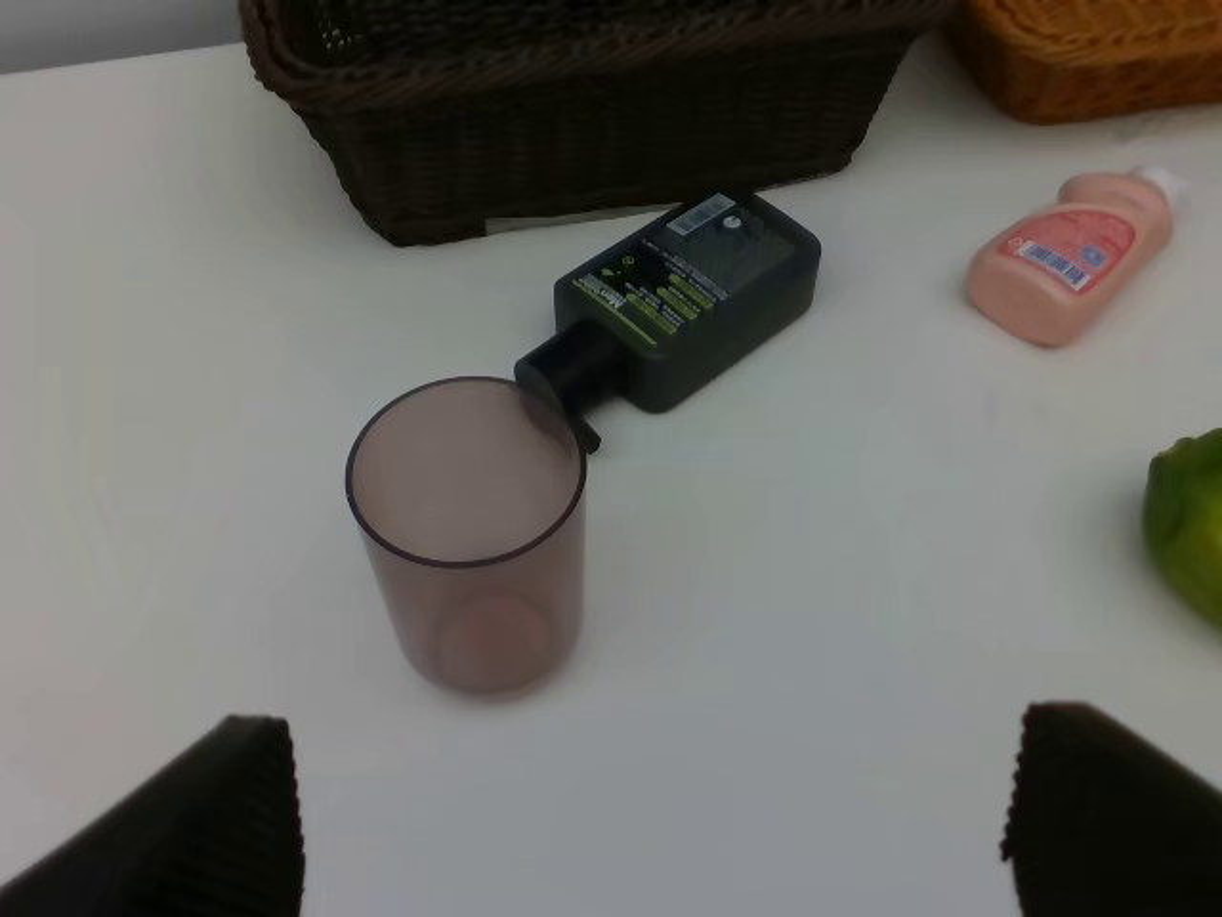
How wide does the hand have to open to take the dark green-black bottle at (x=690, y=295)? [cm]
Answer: Approximately 6.8 cm.
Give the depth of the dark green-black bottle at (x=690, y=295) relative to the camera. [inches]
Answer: Approximately 18.1 in.
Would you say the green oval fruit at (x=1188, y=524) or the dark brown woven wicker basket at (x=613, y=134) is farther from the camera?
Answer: I'd go with the dark brown woven wicker basket.
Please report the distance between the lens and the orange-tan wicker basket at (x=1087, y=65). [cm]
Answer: 53.9 cm.
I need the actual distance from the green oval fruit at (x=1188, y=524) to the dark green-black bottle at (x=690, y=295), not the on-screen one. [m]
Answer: They're about 0.197 m apart.
